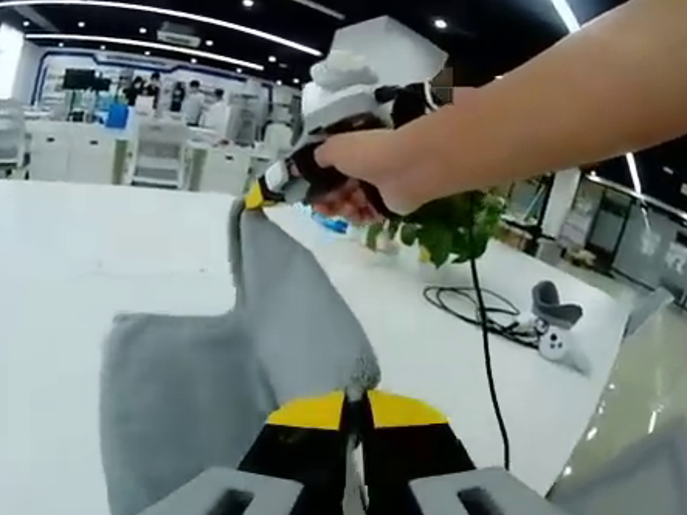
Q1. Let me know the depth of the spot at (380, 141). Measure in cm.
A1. 23.2 cm

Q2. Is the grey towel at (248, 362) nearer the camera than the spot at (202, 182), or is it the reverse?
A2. the grey towel at (248, 362)

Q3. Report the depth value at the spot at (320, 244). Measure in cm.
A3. 88.2 cm

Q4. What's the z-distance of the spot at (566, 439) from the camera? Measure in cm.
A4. 32.9 cm

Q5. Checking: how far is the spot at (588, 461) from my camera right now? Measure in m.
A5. 0.285 m

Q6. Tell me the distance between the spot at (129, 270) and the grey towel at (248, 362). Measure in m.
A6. 0.286 m

